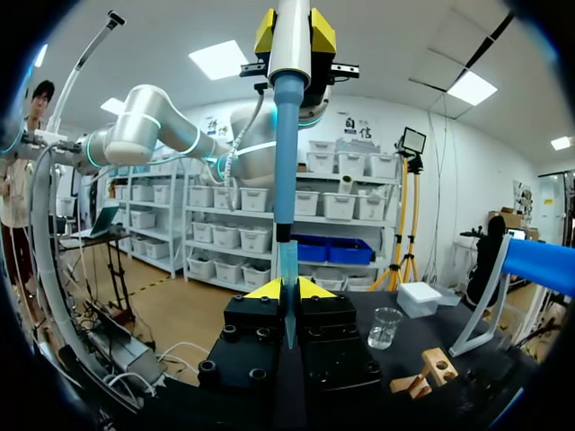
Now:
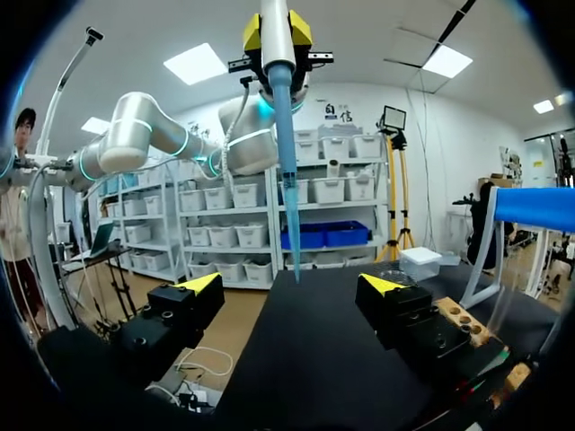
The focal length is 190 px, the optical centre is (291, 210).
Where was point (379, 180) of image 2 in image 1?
[390, 202]
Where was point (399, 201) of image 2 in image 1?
[407, 226]
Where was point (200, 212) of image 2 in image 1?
[207, 209]
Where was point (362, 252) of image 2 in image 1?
[363, 272]
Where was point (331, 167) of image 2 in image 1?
[344, 183]
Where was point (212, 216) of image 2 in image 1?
[218, 215]
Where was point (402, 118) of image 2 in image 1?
[421, 141]
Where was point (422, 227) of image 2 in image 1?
[427, 254]
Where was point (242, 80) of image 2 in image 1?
[256, 86]
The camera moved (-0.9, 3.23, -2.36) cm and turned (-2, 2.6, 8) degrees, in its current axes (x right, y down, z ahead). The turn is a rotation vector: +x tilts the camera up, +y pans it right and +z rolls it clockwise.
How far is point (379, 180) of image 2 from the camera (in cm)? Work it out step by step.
Same point in image 1: (390, 202)
Lens distortion: too large to triangulate
Estimated depth ≈ 207.4 cm
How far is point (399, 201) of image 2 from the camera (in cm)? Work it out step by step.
Same point in image 1: (407, 226)
Lens distortion: too large to triangulate
Estimated depth ≈ 216.8 cm
